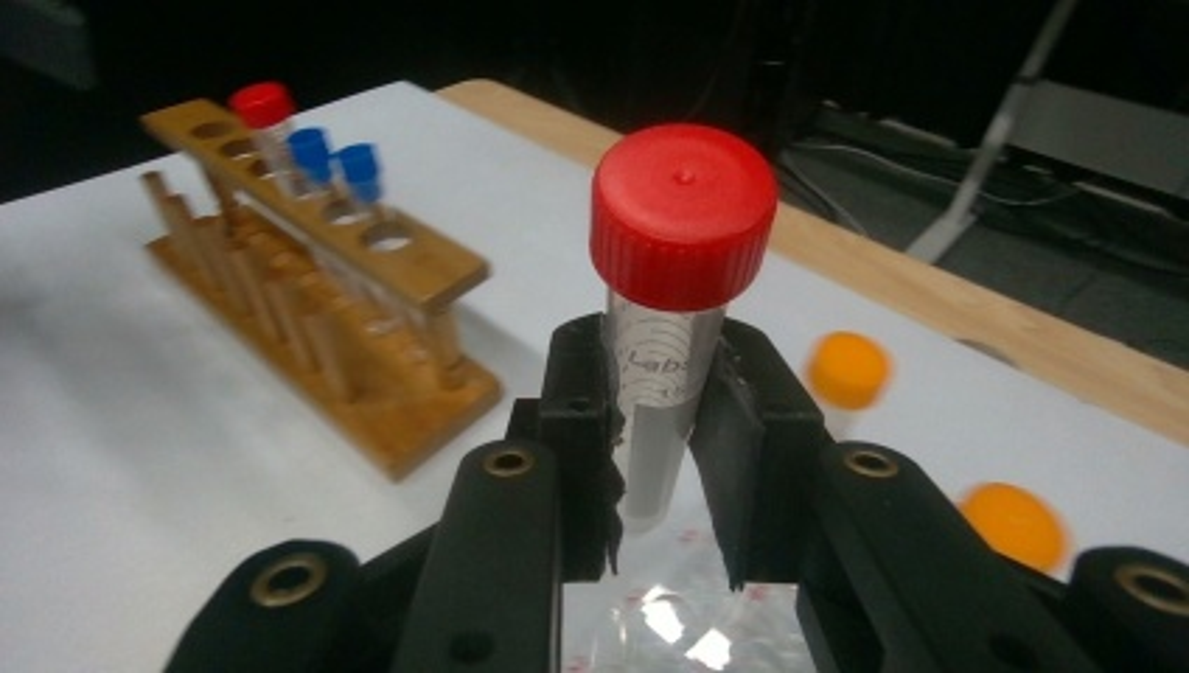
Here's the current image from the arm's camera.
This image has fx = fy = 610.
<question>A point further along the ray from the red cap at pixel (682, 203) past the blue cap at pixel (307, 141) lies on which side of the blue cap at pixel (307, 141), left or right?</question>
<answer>left</answer>
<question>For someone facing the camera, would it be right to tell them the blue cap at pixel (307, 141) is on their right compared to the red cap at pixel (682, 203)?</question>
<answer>yes</answer>
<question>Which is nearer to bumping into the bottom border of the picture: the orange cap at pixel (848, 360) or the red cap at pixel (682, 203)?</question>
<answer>the orange cap</answer>
